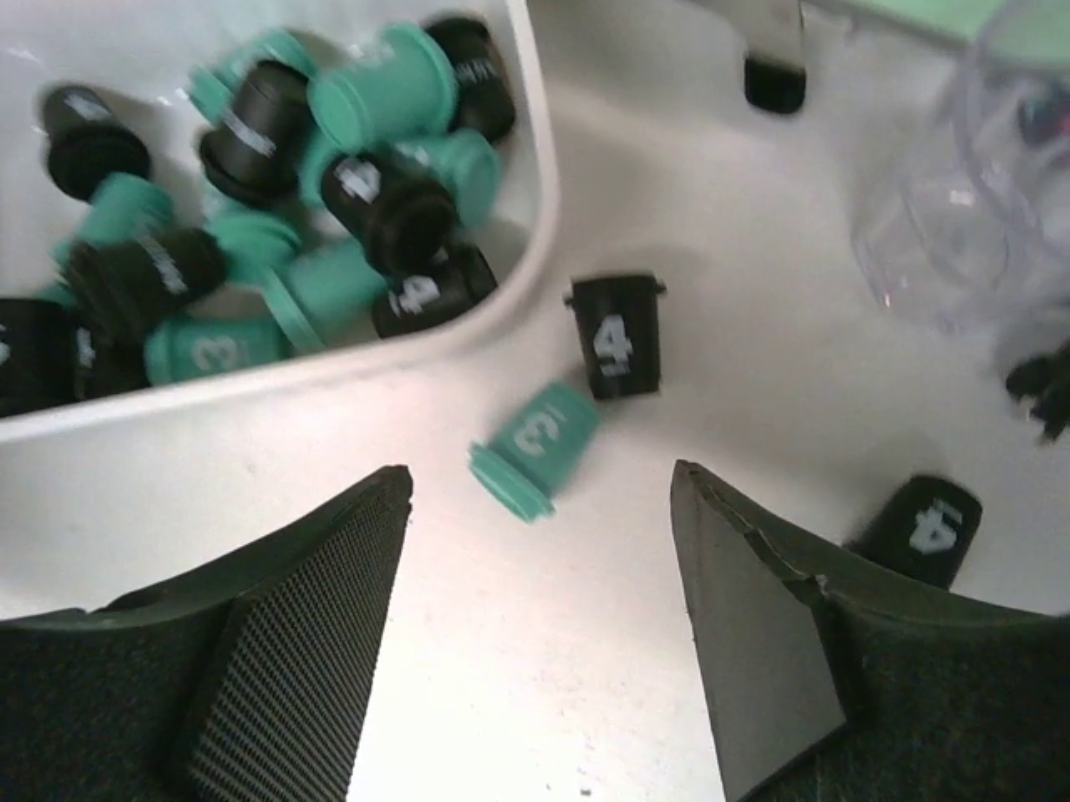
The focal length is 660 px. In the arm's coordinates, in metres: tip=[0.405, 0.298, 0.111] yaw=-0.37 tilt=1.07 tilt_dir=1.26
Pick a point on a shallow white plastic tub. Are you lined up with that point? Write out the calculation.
Shallow white plastic tub: pixel (131, 49)
Spot straight below the gripper: (546, 500)
Offset right in the picture ≈ -0.161 m
Offset up in the picture ≈ 0.175 m
Picture right, in the arm's axes = (cos(yaw), sin(yaw)) = (cos(-0.37), sin(-0.37)) = (0.932, -0.362)
Picture up, in the arm's axes = (-sin(yaw), cos(yaw)) = (0.362, 0.932)
Move = offset right · picture right + offset up · picture up = -0.161 · (0.932, -0.362) + 0.175 · (0.362, 0.932) = (-0.087, 0.221) m
Goal = tip + move = (0.405, 0.298) + (-0.087, 0.221) = (0.318, 0.519) m
Length of the move = √((-0.087)² + 0.221²) = 0.238 m
Lined up (within 0.02 m)? 0.238 ≥ 0.02, so no
